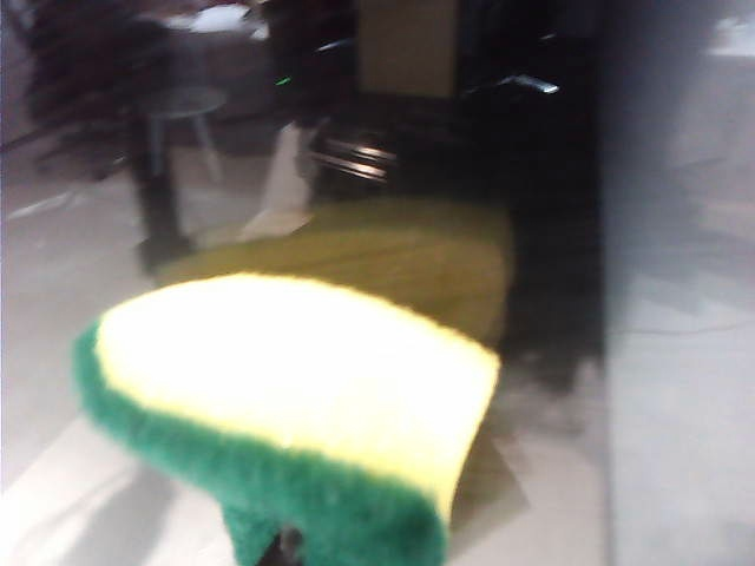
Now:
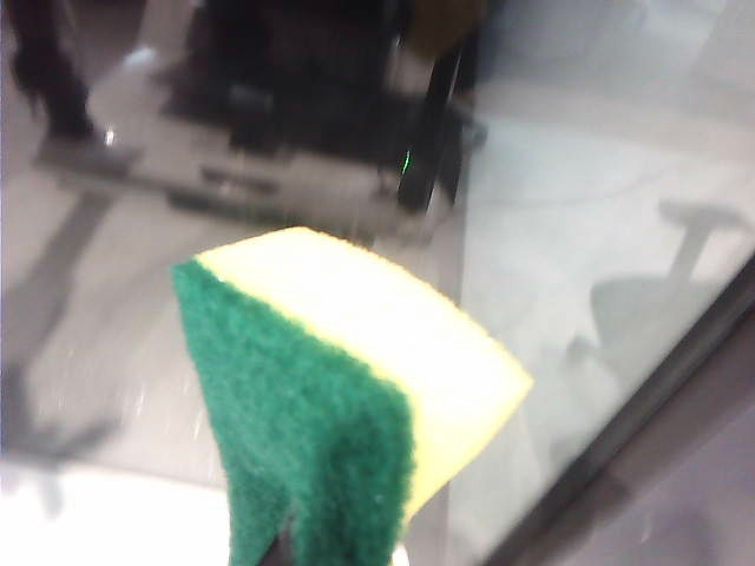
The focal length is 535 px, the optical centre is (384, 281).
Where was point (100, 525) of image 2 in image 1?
out of view
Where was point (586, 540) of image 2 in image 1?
out of view
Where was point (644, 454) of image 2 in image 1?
out of view
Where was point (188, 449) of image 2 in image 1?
out of view
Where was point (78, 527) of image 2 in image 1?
out of view
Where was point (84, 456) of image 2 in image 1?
out of view
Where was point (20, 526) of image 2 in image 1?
out of view
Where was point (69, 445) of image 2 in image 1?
out of view
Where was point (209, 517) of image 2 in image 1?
out of view
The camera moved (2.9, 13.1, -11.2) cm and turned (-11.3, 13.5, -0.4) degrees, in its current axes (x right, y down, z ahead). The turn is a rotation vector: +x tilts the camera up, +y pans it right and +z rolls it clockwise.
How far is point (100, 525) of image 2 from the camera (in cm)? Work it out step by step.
Match in image 1: out of view, so can't triangulate
Depth by eye ≈ 54.5 cm
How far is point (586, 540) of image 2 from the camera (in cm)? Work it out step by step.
Match in image 1: out of view, so can't triangulate
Depth by eye ≈ 43.0 cm
